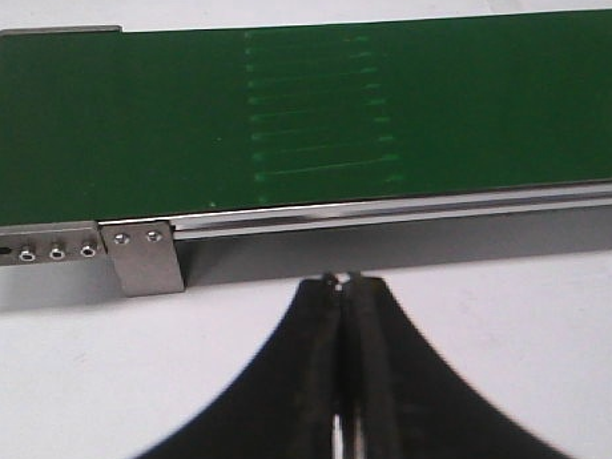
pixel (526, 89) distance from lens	39.4 cm
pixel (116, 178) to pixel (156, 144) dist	3.0 cm
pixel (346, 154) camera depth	36.2 cm
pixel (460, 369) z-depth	36.6 cm
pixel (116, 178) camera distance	35.0 cm
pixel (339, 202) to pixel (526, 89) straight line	14.8 cm
